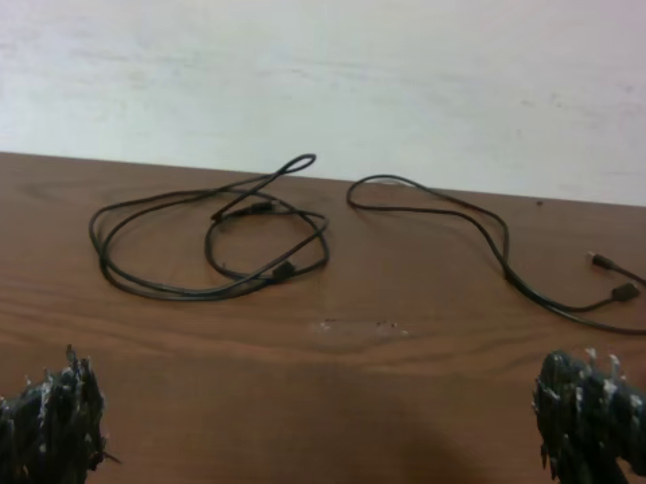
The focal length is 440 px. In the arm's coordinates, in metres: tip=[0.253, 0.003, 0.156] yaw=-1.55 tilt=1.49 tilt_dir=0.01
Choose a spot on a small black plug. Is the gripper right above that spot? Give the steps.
Small black plug: at (626, 291)
Where the gripper would land: below the image
Gap right in the image ≈ 0.305 m
Gap up in the image ≈ 0.266 m
Image right, in the arm's axes = (cos(yaw), sin(yaw)) = (cos(-1.55), sin(-1.55)) = (0.021, -1.000)
Image up, in the arm's axes = (-sin(yaw), cos(yaw)) = (1.000, 0.021)
Move = gap right × image right + gap up × image up = 0.305 × (0.021, -1.000) + 0.266 × (1.000, 0.021) = (0.272, -0.299) m
Goal = tip + move = (0.253, 0.003) + (0.272, -0.299) = (0.525, -0.296) m
Length of the move = √(0.272² + (-0.299)²) = 0.404 m
Lined up (within 0.02 m)? 0.404 ≥ 0.02, so no
